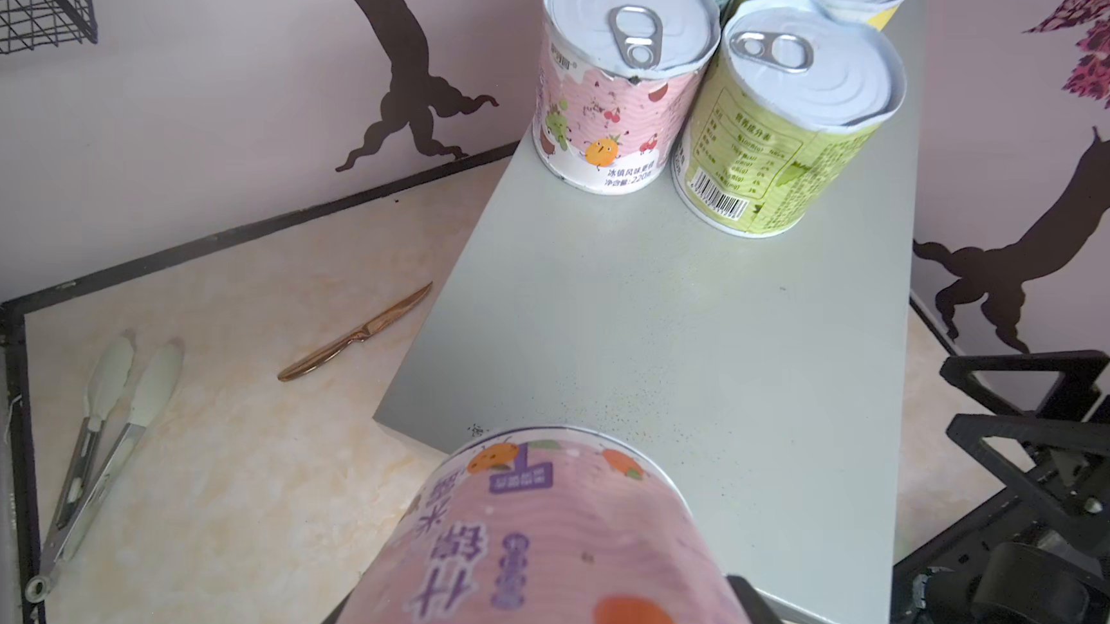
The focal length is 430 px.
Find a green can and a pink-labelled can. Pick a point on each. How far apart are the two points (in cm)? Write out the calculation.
Green can: at (807, 79), depth ≈ 17.2 cm
Pink-labelled can: at (627, 49), depth ≈ 17.1 cm
Difference in the image plane ≈ 7.3 cm
Depth difference = 17.2 - 17.1 = 0.1 cm
Distance = sqrt(difference in the image plane^2 + depth difference^2) = sqrt(7.3^2 + 0.1^2) = 7.3 cm
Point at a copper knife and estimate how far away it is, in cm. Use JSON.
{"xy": [395, 312], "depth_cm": 56.7}
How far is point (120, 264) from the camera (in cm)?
57.8
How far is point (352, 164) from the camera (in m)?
0.62
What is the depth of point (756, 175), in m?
0.19
